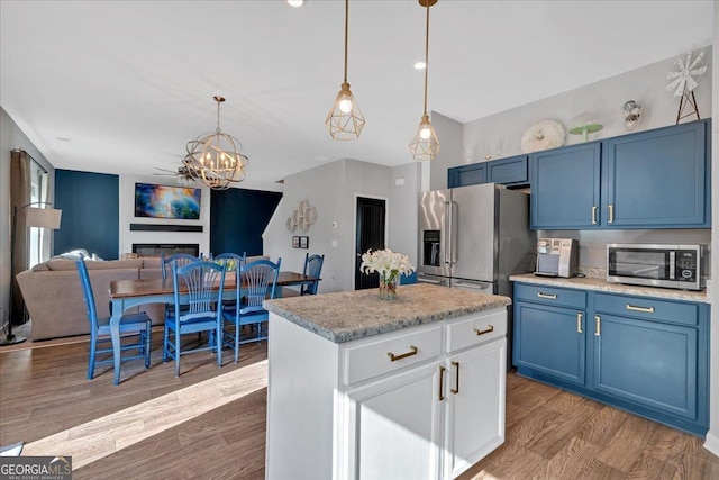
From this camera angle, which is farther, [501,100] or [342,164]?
[342,164]

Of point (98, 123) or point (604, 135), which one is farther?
point (98, 123)

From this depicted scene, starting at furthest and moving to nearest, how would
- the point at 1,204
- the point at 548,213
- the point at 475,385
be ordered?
the point at 1,204
the point at 548,213
the point at 475,385

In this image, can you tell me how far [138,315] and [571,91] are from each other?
15.6 ft

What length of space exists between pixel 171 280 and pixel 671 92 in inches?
194

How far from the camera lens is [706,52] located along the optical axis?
256cm

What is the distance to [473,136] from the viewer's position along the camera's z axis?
162 inches

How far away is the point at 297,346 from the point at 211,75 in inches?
112

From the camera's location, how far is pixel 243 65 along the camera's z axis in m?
2.93

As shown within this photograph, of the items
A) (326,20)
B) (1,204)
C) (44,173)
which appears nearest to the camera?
(326,20)

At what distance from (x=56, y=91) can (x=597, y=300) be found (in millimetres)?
5431

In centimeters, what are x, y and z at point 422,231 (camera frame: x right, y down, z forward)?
(69, -10, 361)

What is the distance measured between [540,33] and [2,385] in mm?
4999

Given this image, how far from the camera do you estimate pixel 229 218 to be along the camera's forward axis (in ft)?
31.0

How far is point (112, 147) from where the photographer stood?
5652 millimetres

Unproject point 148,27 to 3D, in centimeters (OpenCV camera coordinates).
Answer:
(-152, -154, 240)

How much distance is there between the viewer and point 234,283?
3.52 meters

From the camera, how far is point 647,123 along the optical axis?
284cm

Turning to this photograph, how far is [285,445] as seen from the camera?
1.48m

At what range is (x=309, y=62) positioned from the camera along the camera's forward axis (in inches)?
113

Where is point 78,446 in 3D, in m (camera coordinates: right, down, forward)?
(-1.64, 1.20, 1.93)

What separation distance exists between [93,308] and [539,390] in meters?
3.75

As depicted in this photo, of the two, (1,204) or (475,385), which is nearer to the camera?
(475,385)
